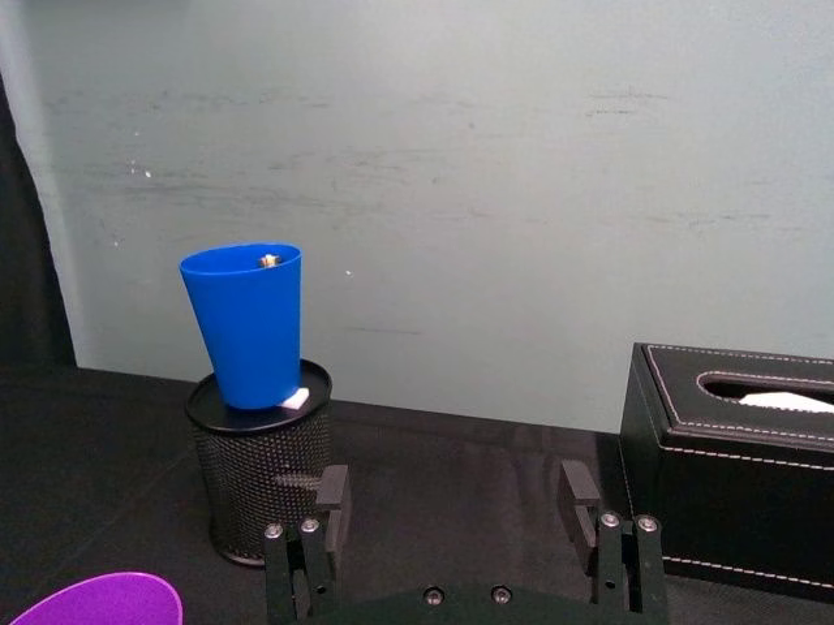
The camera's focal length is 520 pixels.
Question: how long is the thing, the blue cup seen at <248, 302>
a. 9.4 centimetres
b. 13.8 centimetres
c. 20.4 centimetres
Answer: a

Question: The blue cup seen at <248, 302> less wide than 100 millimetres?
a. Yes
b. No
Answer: a

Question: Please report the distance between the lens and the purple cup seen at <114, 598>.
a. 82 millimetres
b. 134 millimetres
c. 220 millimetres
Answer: c

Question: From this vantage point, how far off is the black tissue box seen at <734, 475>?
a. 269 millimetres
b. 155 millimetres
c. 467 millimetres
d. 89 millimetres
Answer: a

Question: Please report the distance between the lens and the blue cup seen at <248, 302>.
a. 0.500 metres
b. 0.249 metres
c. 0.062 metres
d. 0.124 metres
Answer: b

